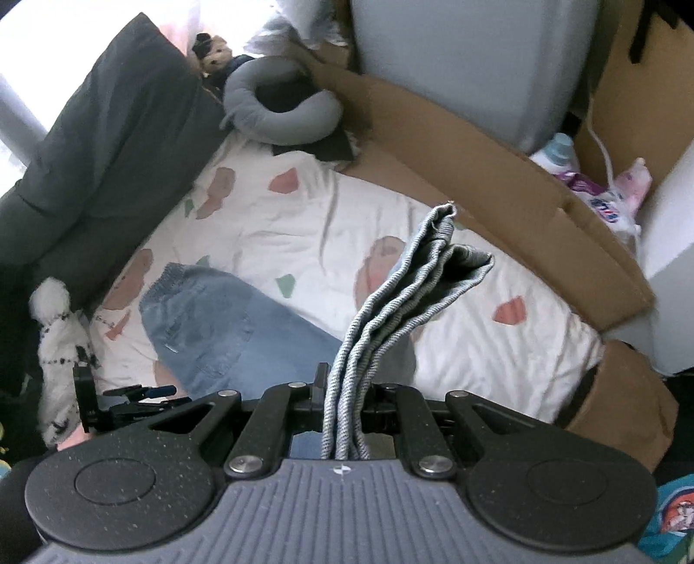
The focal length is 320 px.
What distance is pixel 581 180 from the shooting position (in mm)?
433

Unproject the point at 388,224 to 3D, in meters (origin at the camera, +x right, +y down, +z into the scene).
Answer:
(0.085, -0.154, 0.673)

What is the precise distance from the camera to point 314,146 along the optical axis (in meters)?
0.741

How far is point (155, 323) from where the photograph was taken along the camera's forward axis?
1.970ft

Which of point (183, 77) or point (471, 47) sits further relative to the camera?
point (183, 77)

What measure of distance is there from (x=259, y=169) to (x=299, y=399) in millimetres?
726

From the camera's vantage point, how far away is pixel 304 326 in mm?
602

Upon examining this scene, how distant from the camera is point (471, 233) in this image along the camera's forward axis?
0.646 m

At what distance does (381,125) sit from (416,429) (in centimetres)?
76.6

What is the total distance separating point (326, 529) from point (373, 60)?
0.770m

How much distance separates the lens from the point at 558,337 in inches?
20.86

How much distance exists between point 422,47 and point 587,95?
38.5 cm

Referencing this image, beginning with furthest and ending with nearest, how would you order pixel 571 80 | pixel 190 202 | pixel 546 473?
pixel 190 202
pixel 571 80
pixel 546 473

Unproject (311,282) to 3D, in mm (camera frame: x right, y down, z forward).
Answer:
(-75, -28, 644)

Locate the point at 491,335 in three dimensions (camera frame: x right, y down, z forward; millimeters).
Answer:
(269, 74, 564)

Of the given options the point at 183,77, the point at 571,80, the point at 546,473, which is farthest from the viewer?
the point at 183,77

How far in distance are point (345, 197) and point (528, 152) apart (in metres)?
0.411

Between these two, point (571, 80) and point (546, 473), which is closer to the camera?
point (546, 473)

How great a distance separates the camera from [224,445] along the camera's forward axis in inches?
2.79

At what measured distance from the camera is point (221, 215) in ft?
2.386

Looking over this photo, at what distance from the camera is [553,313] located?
1.802ft

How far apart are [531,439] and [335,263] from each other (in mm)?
605

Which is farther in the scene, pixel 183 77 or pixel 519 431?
pixel 183 77
